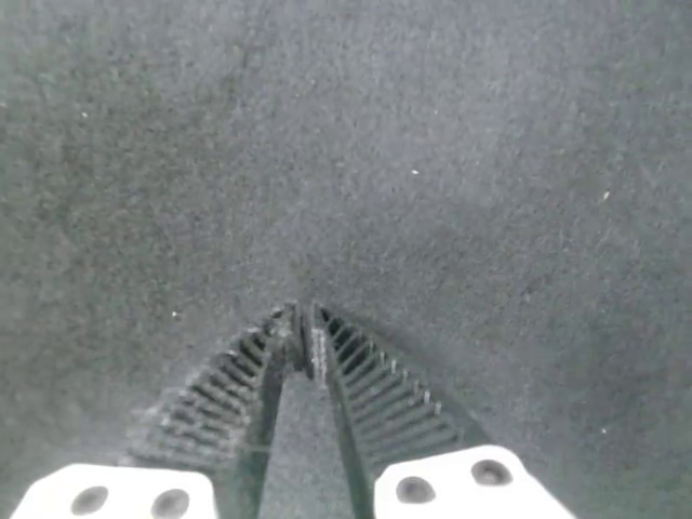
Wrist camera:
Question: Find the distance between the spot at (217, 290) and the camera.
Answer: approx. 126 mm

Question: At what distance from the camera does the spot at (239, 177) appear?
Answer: approx. 121 mm

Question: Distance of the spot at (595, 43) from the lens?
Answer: approx. 117 mm

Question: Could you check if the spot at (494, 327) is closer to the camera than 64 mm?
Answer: no

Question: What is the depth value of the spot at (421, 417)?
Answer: approx. 89 mm

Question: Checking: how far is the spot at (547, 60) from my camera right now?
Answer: approx. 117 mm

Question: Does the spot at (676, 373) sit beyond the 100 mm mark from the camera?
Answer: yes

